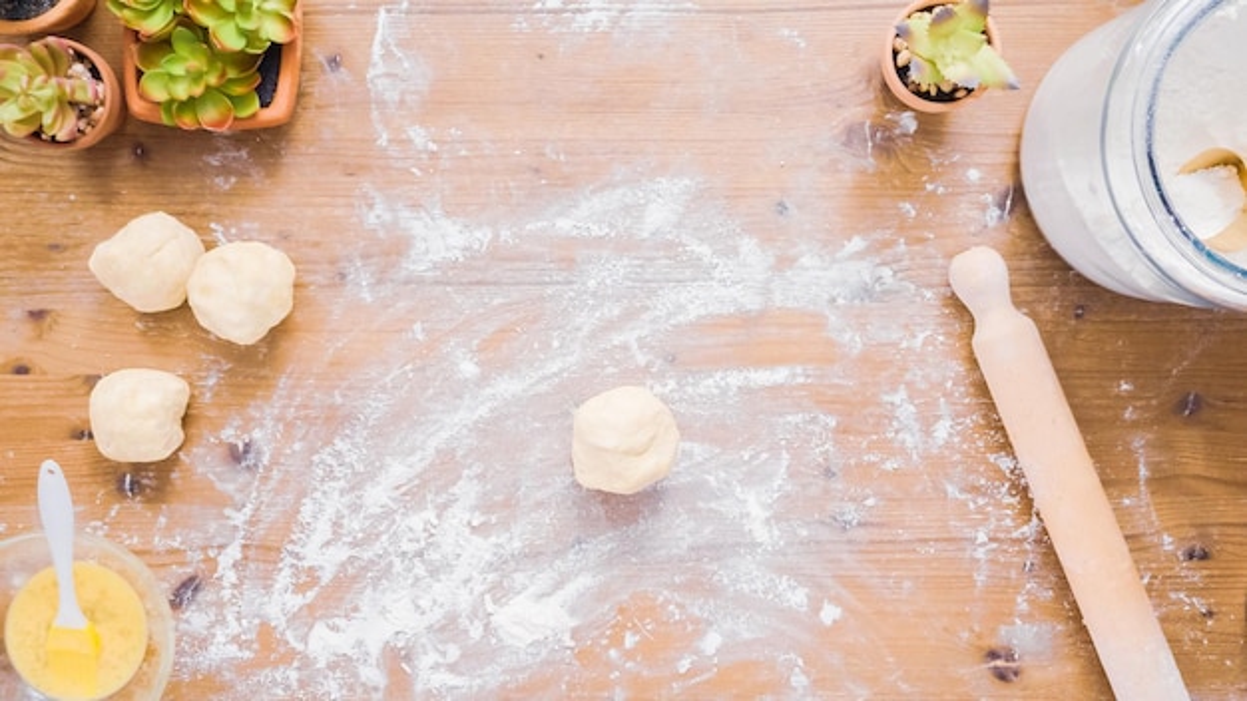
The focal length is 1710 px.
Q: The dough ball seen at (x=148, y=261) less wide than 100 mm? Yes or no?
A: yes
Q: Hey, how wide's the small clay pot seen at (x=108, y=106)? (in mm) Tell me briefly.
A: It's about 59 mm across.
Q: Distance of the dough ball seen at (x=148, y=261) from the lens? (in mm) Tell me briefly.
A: It's roughly 934 mm from the lens.
